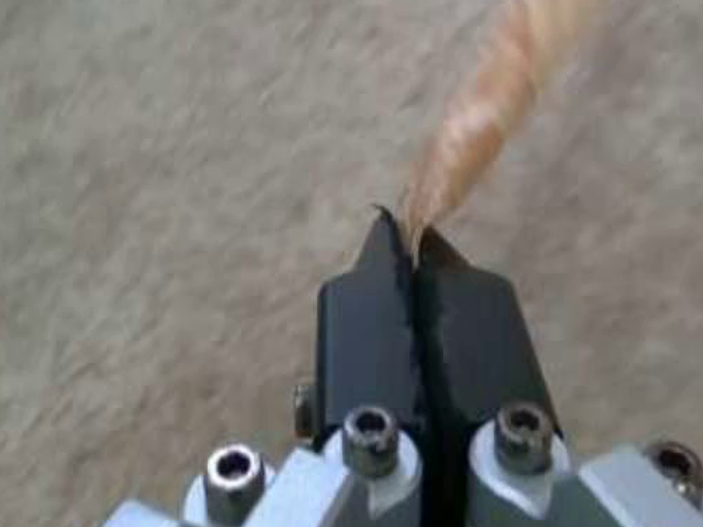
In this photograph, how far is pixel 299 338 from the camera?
0.172 metres

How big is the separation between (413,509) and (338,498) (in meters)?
0.017

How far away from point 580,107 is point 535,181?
2.7 centimetres

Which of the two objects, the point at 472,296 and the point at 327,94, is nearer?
the point at 472,296

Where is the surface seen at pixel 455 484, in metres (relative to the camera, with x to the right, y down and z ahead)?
(0.014, 0.023, 0.096)

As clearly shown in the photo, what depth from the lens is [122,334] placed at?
0.581ft

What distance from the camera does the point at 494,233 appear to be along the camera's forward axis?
184mm

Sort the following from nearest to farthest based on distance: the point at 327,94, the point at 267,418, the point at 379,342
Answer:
the point at 379,342 → the point at 267,418 → the point at 327,94

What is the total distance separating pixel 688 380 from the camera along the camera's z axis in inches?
6.27

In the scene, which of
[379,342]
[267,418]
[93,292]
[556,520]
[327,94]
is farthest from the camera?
[327,94]

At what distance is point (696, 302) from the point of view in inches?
6.64

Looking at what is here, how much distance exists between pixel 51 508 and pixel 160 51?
0.123 m

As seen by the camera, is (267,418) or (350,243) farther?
(350,243)

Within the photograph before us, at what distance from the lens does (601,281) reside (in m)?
0.174

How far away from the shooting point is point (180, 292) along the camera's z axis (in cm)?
18.2

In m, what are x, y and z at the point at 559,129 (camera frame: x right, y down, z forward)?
(0.060, -0.029, 0.200)

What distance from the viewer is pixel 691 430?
153 mm

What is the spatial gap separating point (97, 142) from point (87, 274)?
0.131 ft

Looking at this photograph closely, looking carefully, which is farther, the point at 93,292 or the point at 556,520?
the point at 93,292

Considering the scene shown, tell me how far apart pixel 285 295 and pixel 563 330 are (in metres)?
0.070

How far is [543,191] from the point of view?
0.621ft

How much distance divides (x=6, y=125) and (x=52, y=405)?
0.290 ft

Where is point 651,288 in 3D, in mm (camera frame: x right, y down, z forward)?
(75, 5, 172)
